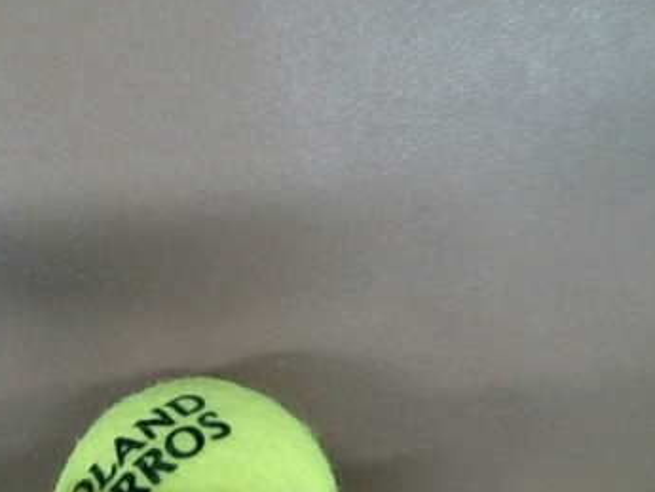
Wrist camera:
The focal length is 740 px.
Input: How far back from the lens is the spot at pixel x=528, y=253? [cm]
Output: 20 centimetres
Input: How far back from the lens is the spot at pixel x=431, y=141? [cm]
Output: 19 centimetres
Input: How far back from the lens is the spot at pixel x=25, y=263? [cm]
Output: 19 centimetres
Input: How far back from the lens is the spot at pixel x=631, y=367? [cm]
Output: 20 centimetres
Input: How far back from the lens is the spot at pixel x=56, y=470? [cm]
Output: 20 centimetres
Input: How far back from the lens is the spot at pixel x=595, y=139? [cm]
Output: 20 centimetres
